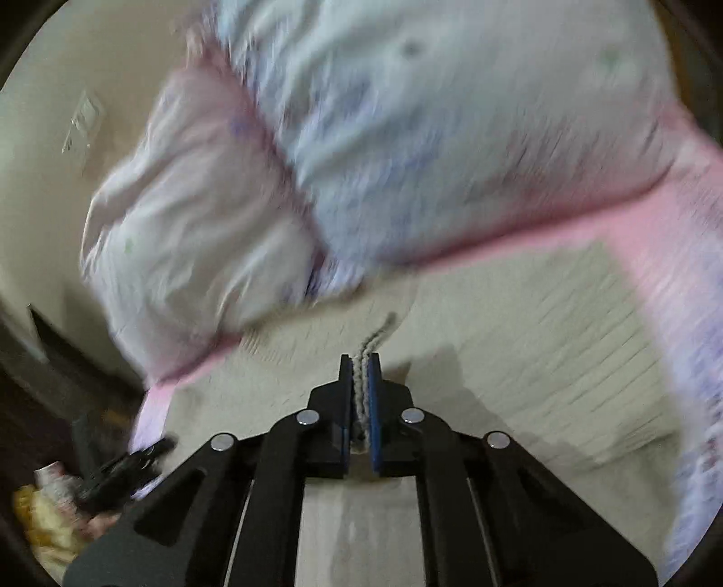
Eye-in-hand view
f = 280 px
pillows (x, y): <362, 136>
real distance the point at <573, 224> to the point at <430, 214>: 0.107 m
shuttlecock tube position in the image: Not visible
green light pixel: Not visible
